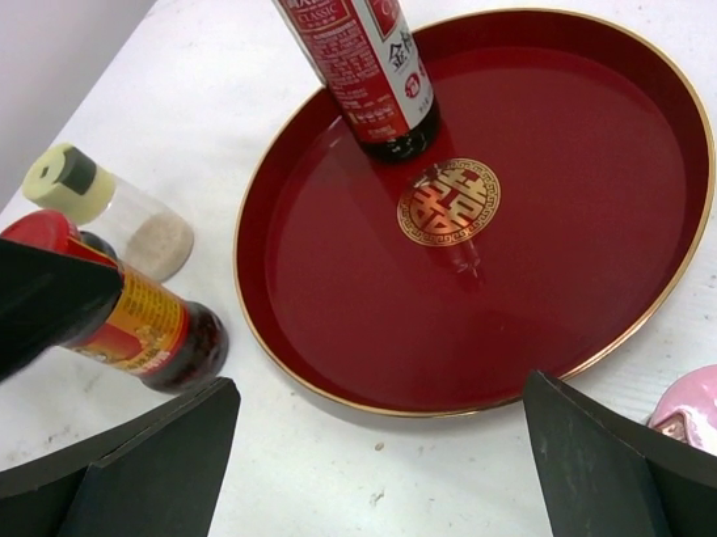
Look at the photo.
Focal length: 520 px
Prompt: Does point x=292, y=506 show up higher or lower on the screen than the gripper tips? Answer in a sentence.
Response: Point x=292, y=506 is lower in the image.

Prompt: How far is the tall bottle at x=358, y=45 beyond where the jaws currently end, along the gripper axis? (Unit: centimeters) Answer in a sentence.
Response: Counting only the direction the gripper points, the tall bottle at x=358, y=45 is ahead of the jaw tips by 21.7 centimeters.

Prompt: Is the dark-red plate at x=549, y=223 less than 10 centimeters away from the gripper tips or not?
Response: No

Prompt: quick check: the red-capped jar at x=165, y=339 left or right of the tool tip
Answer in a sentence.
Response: To line up with the red-capped jar at x=165, y=339, the gripper must shift left.

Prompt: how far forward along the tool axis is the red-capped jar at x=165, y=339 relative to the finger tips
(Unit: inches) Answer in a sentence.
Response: The remaining forward travel before the fingers are even with the red-capped jar at x=165, y=339 is 4.3 inches.

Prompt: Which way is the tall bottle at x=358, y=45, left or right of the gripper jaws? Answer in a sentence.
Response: The side of the gripper that the tall bottle at x=358, y=45 is on is the left.

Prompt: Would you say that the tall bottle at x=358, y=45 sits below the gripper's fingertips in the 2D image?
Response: No.

